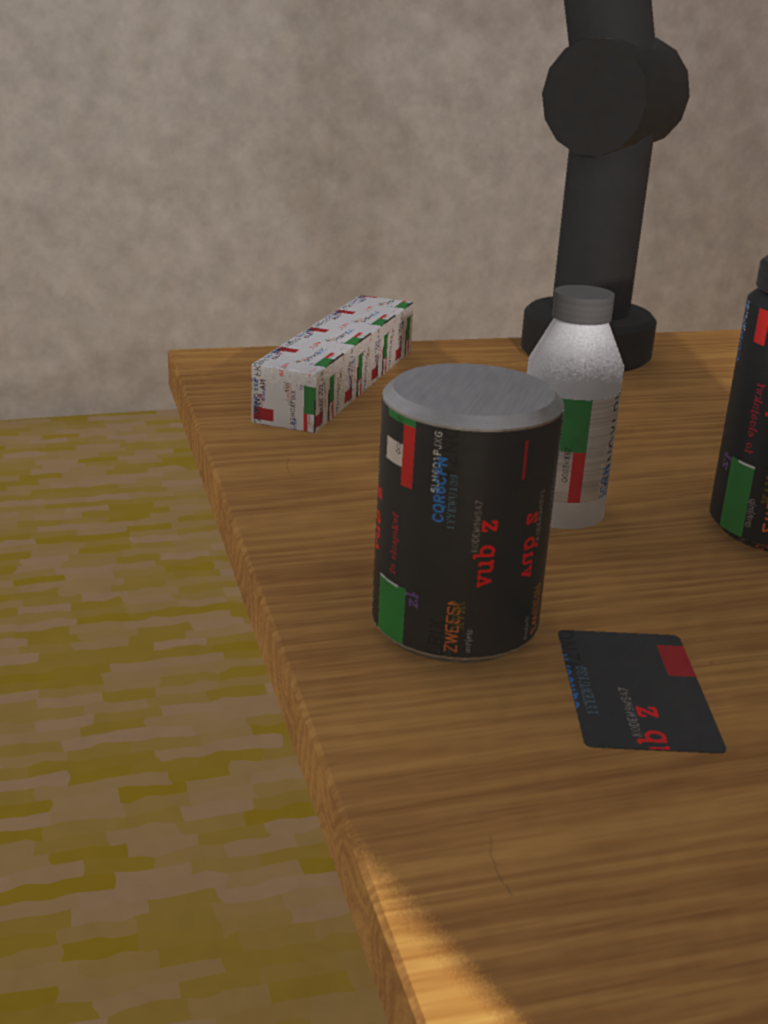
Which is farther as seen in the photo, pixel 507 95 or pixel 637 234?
pixel 507 95

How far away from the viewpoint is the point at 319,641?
498mm

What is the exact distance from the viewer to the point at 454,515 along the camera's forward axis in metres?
0.46

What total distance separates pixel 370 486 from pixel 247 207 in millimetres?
2557

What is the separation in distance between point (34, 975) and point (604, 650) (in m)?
1.15

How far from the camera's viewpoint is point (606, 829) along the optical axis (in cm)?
39.5

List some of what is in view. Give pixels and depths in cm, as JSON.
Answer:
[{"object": "box", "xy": [330, 363], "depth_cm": 72.8}, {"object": "bottle", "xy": [587, 397], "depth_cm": 58.3}]

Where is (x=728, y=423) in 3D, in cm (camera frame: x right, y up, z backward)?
(17.8, 4.6, -59.9)

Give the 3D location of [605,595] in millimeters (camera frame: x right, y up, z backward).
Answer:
(104, -39, -548)

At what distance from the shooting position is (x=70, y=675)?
1.99m

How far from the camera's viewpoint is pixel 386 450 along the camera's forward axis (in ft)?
1.53

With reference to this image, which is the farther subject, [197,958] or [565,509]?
[197,958]

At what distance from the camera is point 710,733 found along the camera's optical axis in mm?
448

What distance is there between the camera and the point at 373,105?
3054 millimetres

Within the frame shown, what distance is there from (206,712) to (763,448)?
4.809 ft

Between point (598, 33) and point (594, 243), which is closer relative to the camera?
point (598, 33)

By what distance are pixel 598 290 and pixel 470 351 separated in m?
0.31

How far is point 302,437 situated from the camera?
2.351ft
